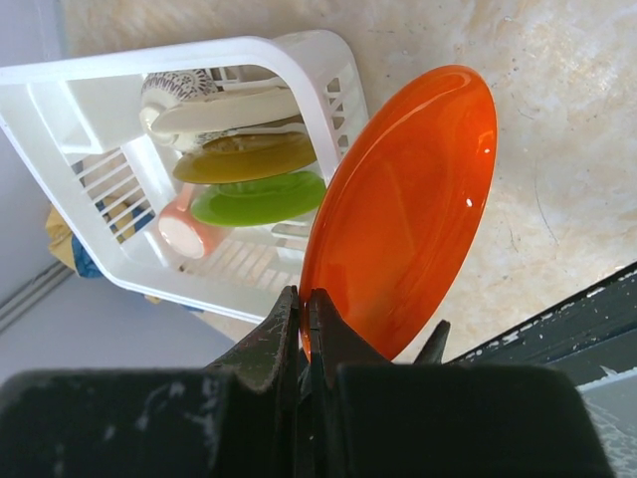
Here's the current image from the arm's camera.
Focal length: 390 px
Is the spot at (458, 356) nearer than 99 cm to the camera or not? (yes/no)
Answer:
Yes
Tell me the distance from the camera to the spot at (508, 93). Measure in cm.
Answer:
Close to 33.4 cm.
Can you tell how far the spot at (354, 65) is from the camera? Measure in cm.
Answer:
Around 35.5 cm.
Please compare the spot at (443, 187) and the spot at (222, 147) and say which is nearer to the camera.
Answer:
The nearer one is the spot at (443, 187).
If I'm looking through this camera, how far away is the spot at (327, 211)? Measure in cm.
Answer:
Depth: 13.8 cm.
